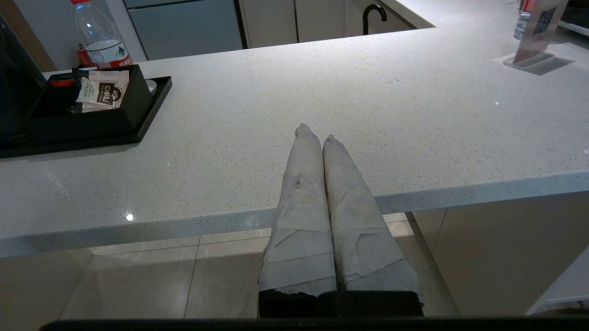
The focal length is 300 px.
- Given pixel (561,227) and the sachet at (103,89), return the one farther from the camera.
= pixel (561,227)
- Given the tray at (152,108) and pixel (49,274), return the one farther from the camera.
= pixel (49,274)
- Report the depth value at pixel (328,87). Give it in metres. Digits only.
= 0.591
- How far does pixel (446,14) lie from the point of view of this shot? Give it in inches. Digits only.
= 35.1
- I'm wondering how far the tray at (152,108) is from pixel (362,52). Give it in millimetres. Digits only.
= 490
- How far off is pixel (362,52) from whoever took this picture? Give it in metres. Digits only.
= 0.715
